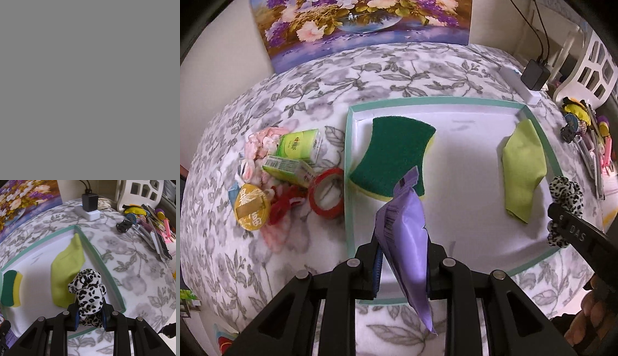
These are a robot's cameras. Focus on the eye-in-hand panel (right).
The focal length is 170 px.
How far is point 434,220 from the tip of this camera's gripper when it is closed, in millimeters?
58

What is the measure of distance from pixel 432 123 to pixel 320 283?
0.722 ft

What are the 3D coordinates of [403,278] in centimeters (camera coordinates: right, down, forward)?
(0.2, 4.7, 7.9)

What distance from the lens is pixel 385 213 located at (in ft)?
0.299

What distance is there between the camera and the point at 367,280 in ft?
0.230

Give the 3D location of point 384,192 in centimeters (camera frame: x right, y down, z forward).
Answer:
(-1.3, 0.4, 15.6)

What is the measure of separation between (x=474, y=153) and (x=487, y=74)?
0.807 ft

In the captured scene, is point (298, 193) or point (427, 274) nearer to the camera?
point (427, 274)

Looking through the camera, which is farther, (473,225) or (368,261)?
(473,225)

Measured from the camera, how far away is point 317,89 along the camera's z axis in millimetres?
266

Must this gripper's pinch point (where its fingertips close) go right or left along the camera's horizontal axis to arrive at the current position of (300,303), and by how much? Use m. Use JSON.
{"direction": "left", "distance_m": 0.039}

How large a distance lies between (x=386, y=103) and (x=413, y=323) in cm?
26.8

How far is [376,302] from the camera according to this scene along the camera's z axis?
0.125 m

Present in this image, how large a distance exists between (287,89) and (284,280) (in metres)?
0.396

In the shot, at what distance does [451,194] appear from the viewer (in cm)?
18.2

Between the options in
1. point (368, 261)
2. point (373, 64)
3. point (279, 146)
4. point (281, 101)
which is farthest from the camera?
point (373, 64)

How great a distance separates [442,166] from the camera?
0.195 m

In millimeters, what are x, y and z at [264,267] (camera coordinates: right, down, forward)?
(-184, 109, 156)

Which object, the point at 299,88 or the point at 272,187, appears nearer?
the point at 272,187

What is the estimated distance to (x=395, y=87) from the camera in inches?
9.92

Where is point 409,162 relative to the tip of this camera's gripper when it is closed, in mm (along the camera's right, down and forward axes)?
(12, -61, 35)

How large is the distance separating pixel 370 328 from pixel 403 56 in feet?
1.564

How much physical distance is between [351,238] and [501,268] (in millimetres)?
168

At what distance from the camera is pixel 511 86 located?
10.45 inches

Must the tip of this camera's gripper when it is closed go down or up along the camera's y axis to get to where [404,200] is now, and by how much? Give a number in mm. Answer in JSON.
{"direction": "up", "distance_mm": 28}

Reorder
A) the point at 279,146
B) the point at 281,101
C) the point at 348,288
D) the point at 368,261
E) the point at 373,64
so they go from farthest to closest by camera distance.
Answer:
the point at 373,64
the point at 281,101
the point at 279,146
the point at 368,261
the point at 348,288

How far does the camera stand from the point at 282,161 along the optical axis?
15.7 cm
